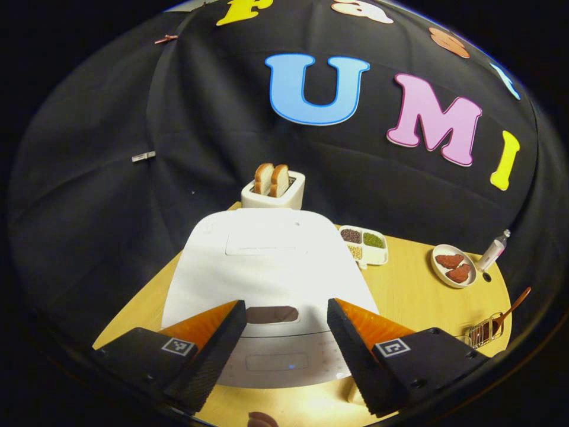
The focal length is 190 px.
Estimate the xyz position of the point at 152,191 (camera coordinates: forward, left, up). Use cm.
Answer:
(70.4, 59.9, 11.7)

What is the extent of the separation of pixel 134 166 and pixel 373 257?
36.76 inches

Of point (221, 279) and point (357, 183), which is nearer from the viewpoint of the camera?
point (221, 279)

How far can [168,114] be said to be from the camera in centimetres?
56.5

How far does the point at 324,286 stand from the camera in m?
0.206

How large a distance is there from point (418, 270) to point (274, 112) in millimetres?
717

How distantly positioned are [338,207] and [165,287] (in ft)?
1.982

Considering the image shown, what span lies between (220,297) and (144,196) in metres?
0.755

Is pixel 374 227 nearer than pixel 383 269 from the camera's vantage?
No

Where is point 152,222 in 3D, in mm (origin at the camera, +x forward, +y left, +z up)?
(743, 629, -46)

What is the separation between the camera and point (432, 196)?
535 millimetres

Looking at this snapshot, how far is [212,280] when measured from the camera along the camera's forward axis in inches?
8.07

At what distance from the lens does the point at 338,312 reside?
0.120m

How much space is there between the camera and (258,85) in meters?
0.484

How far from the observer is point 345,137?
20.70 inches

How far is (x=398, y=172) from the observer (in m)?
0.537

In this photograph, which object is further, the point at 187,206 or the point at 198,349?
the point at 187,206

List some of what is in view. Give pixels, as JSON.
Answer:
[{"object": "shut rice cooker", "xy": [266, 261]}]
